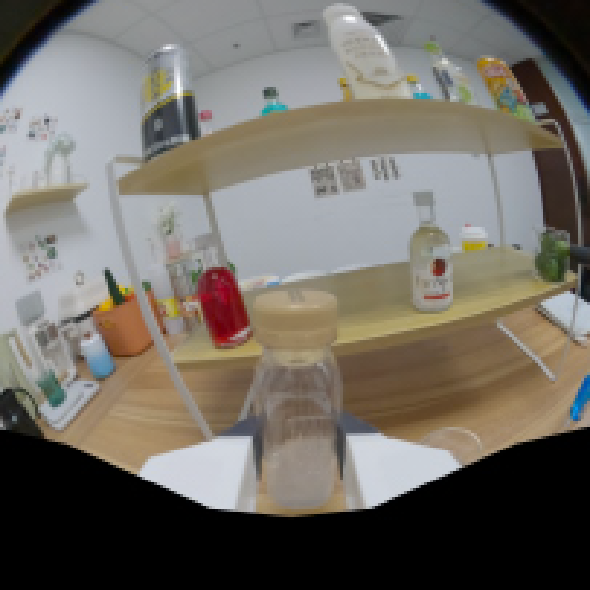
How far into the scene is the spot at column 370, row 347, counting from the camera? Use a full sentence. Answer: The camera is separated from the spot at column 370, row 347 by 185 millimetres.
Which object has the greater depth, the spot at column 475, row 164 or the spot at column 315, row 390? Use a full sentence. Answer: Of the pair the spot at column 475, row 164 and the spot at column 315, row 390, the one farther out is the spot at column 475, row 164.
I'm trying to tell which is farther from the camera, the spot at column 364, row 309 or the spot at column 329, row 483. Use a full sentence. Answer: In this photo, of the spot at column 364, row 309 and the spot at column 329, row 483, the more distant one is the spot at column 364, row 309.
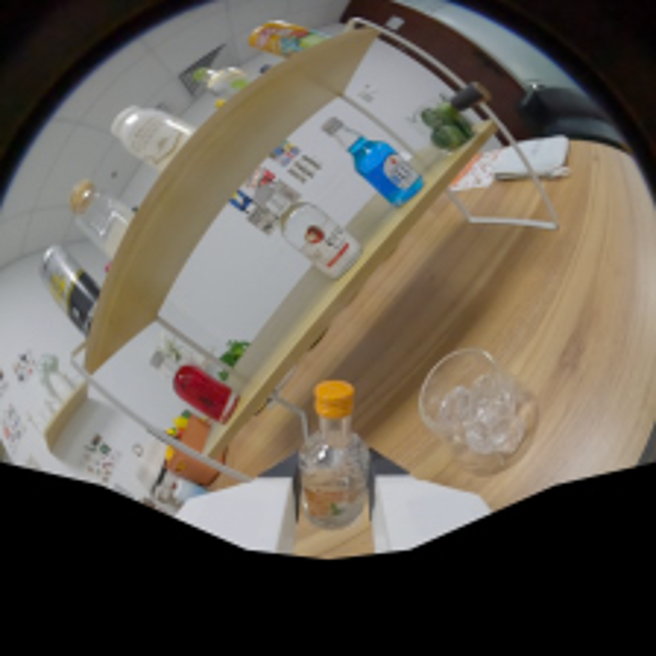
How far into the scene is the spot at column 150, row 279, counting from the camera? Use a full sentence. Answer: The camera is separated from the spot at column 150, row 279 by 241 millimetres.
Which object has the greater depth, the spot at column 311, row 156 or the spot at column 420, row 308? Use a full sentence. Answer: Of the pair the spot at column 311, row 156 and the spot at column 420, row 308, the one farther out is the spot at column 311, row 156.
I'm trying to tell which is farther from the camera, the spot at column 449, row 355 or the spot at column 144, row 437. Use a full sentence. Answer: In this photo, of the spot at column 449, row 355 and the spot at column 144, row 437, the more distant one is the spot at column 144, row 437.
